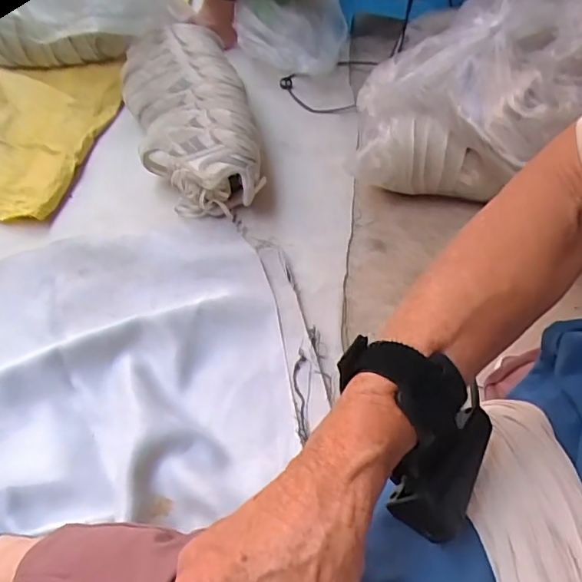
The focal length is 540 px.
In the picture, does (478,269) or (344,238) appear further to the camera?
(344,238)

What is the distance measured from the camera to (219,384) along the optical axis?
29.73 inches

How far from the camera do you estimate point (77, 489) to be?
673 millimetres

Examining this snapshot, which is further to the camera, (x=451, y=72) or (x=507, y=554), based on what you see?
(x=451, y=72)

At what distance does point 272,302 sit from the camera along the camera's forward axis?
83.1 cm

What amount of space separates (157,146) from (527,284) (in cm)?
82.8

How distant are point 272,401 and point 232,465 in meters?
0.10

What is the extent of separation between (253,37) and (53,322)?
0.78 meters

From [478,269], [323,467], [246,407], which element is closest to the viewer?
[323,467]

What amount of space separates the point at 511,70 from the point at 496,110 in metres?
0.10

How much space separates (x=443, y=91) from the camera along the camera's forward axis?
2.902 feet

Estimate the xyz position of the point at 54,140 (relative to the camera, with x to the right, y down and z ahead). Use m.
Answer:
(-0.483, -0.308, 1.105)

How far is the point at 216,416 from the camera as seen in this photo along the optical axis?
73.0cm

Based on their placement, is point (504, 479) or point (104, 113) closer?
point (504, 479)

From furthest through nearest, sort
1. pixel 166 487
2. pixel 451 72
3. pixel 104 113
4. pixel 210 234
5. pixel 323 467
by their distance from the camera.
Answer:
pixel 104 113, pixel 210 234, pixel 451 72, pixel 166 487, pixel 323 467

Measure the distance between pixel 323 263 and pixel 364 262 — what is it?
0.236 feet

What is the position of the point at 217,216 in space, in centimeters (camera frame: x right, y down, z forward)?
(-13.2, -13.3, 97.4)

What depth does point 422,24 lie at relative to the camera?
1.17m

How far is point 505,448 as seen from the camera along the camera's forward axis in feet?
1.03

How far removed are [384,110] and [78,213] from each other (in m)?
0.59

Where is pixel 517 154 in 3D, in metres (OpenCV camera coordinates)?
(0.314, -0.189, 0.751)

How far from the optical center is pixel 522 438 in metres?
0.32

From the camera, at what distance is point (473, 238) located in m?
0.28
